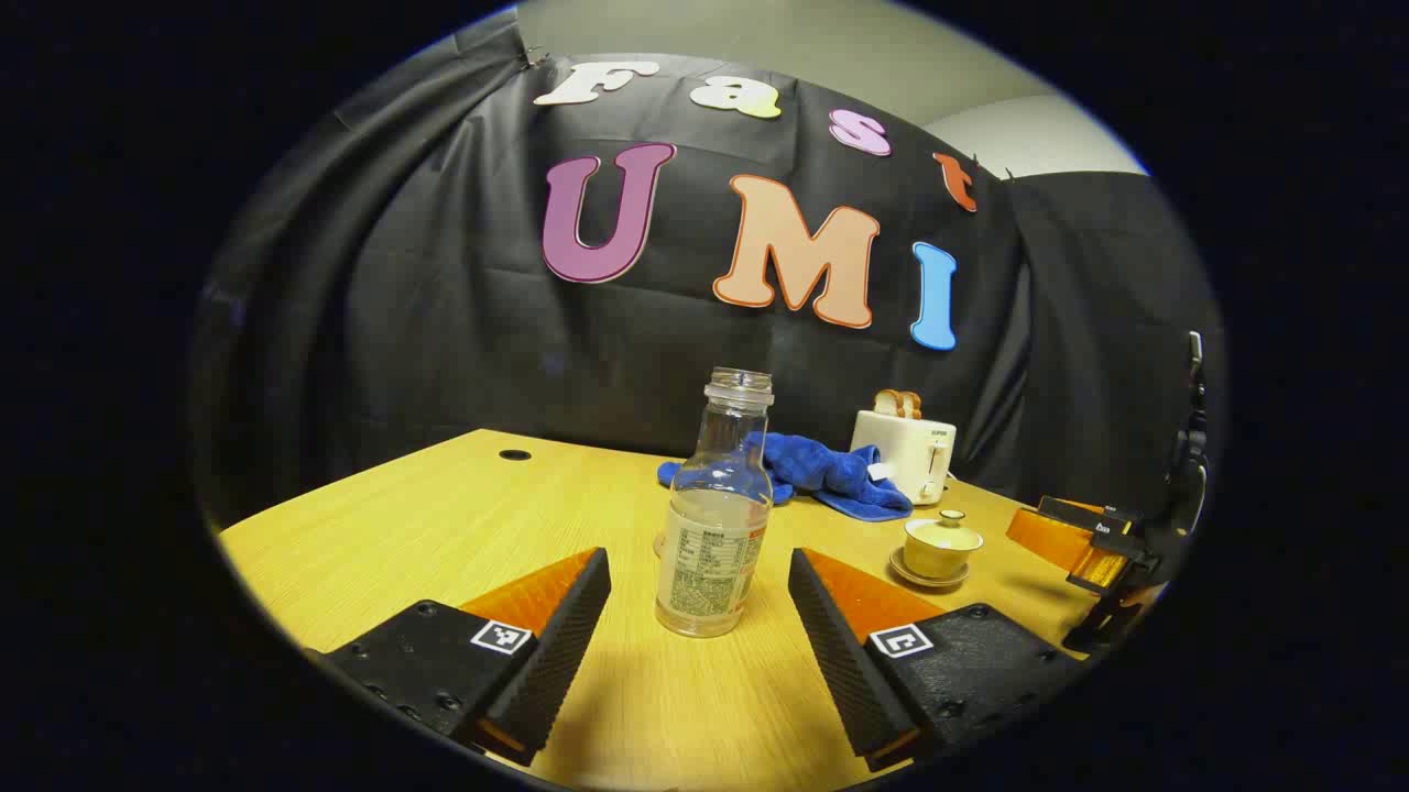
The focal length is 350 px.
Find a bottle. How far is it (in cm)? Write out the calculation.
Position in the image: (721, 485)
Endpoints: (670, 495), (768, 511)
Span in pixels = √((768 - 670)² + (511 - 495)²) = 99 px
Actual span ≈ 5.1 cm
Distance = focal length · actual span / span in pixels = 350 · 5.1 / 99 = 18.0 cm
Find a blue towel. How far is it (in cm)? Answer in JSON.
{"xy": [823, 471], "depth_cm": 48.4}
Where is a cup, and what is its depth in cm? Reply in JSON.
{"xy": [941, 542], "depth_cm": 24.0}
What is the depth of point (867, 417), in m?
0.64
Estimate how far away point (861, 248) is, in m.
0.61
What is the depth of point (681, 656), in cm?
15.8
